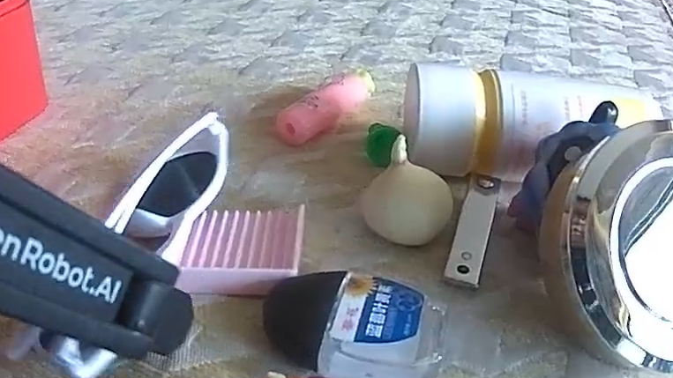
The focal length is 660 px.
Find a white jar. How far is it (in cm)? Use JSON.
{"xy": [512, 114], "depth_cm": 22.7}
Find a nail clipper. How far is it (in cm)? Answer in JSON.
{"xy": [473, 233], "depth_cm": 22.2}
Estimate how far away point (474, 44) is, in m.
0.37
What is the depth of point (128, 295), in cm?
10.7
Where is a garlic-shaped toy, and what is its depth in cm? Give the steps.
Position in the image: (407, 198)
Edge pixels: (375, 178), (453, 216)
Size in the image = sqrt((453 - 375)^2 + (216 - 178)^2) = 87 px
Real size ≈ 2.9 cm
Depth = focal length * real size / size in the image = 660 * 2.9 / 87 = 22.0 cm
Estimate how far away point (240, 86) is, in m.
0.32
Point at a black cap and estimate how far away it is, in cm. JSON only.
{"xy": [303, 319], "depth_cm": 18.3}
